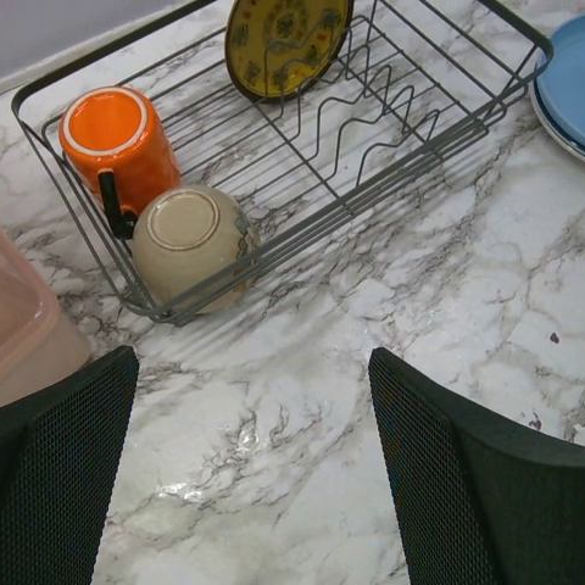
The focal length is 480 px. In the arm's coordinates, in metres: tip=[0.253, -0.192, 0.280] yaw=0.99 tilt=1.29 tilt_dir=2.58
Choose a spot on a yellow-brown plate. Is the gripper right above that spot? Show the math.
Yellow-brown plate: pixel (284, 43)
Going straight down, the gripper lands at: (289, 451)
Offset right in the image ≈ 0.005 m
Offset up in the image ≈ 0.387 m
Image right, in the arm's axes = (cos(yaw), sin(yaw)) = (cos(0.99), sin(0.99)) = (0.549, 0.836)
Image up, in the arm's axes = (-sin(yaw), cos(yaw)) = (-0.836, 0.549)
Move = offset right * image right + offset up * image up = 0.005 * (0.549, 0.836) + 0.387 * (-0.836, 0.549) = (-0.321, 0.217) m
Goal = tip + move = (0.253, -0.192) + (-0.321, 0.217) = (-0.068, 0.025) m
Length of the move = sqrt((-0.321)^2 + 0.217^2) = 0.387 m
Lined up (within 0.02 m)? 0.387 >= 0.02, so no
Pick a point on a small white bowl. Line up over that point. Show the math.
Small white bowl: pixel (191, 232)
Going straight down, the gripper lands at: (289, 451)
Offset right in the image ≈ -0.070 m
Offset up in the image ≈ 0.155 m
Image right, in the arm's axes = (cos(yaw), sin(yaw)) = (cos(0.99), sin(0.99)) = (0.549, 0.836)
Image up, in the arm's axes = (-sin(yaw), cos(yaw)) = (-0.836, 0.549)
Move = offset right * image right + offset up * image up = -0.070 * (0.549, 0.836) + 0.155 * (-0.836, 0.549) = (-0.168, 0.027) m
Goal = tip + move = (0.253, -0.192) + (-0.168, 0.027) = (0.085, -0.165) m
Length of the move = sqrt((-0.168)^2 + 0.027^2) = 0.170 m
Lined up already (within 0.02 m)? 0.170 >= 0.02, so no
